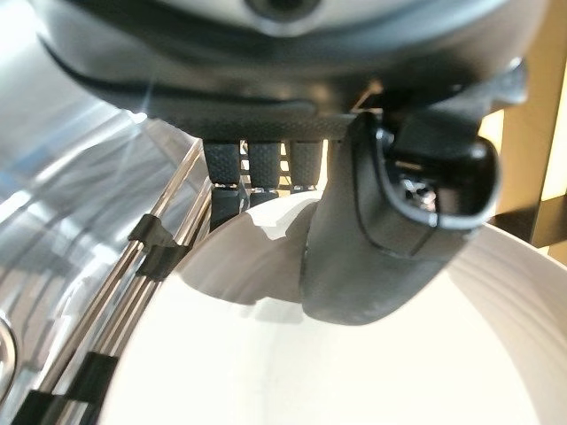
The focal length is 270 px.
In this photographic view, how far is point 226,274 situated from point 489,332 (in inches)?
4.93

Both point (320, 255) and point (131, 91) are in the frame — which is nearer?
point (131, 91)

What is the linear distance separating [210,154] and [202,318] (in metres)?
0.06

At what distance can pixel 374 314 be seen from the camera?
0.08 metres

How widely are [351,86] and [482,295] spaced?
0.419ft

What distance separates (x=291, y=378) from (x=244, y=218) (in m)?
0.06

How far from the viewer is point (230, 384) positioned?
94mm

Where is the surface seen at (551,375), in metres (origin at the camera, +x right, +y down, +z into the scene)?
(0.118, 0.070, 0.121)

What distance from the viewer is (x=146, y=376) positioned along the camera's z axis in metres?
0.07

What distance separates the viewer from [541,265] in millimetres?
121

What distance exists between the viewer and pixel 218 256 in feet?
0.32

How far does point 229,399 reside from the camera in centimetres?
9.4

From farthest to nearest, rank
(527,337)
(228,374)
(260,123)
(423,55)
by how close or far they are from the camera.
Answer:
1. (527,337)
2. (228,374)
3. (260,123)
4. (423,55)

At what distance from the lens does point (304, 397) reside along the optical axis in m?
0.10

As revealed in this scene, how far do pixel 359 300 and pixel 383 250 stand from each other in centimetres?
2.4

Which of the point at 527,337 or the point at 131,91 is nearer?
the point at 131,91

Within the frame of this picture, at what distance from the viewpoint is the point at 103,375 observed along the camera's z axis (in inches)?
5.00

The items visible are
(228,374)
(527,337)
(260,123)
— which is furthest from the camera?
(527,337)

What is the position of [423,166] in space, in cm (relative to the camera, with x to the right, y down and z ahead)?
(2.7, -1.2, 5.6)

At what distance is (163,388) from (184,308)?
0.02 m

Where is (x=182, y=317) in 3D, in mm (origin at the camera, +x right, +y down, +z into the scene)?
(-36, 30, 86)

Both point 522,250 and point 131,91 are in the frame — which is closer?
point 131,91

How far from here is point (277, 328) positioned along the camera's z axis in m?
0.11
